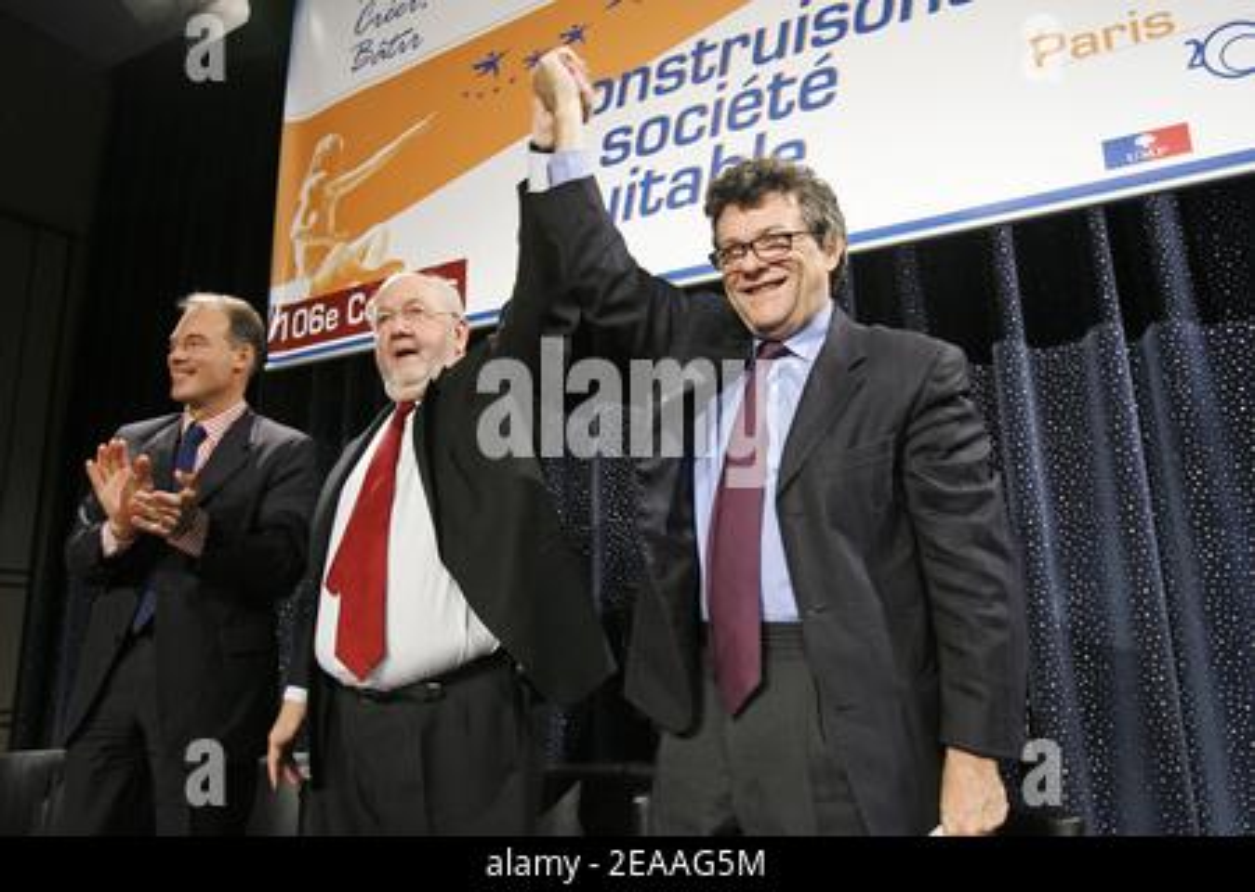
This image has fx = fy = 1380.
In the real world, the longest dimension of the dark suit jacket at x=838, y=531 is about 1.17 m.
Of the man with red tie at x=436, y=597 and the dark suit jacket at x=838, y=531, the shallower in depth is the dark suit jacket.
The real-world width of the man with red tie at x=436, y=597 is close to 0.55 m.
